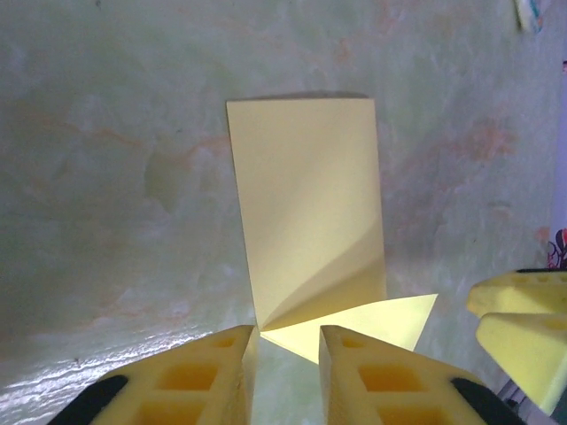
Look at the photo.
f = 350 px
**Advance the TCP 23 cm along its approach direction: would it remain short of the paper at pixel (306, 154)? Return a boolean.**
False

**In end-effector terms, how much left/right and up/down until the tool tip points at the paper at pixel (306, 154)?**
Right by 0.8 cm, then up by 1.4 cm

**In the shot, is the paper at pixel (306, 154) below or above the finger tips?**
Above

